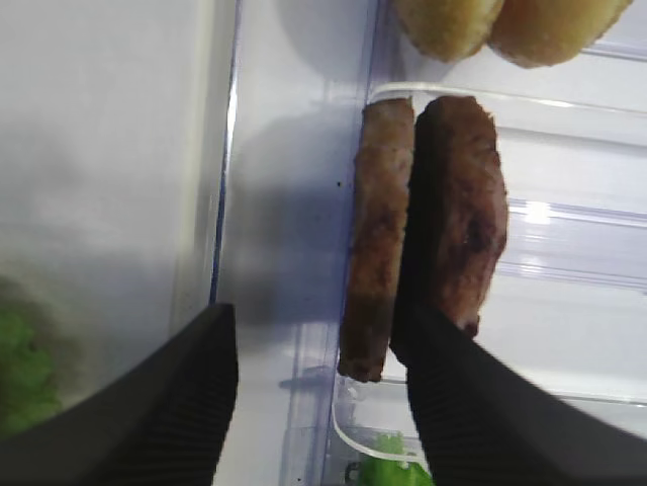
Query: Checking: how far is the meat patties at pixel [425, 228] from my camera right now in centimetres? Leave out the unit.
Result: 13.9
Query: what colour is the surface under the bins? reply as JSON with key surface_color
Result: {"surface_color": "white"}
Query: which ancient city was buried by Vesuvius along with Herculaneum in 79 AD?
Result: Pompeii
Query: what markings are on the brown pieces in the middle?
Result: They have uneven darker patches, like browned or charred spots.
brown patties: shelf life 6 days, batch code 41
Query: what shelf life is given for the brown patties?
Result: 6 days
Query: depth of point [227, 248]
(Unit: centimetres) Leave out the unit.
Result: 21.9
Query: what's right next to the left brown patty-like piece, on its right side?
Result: Another brown patty-like piece is right next to it.
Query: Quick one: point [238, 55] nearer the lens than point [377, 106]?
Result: no
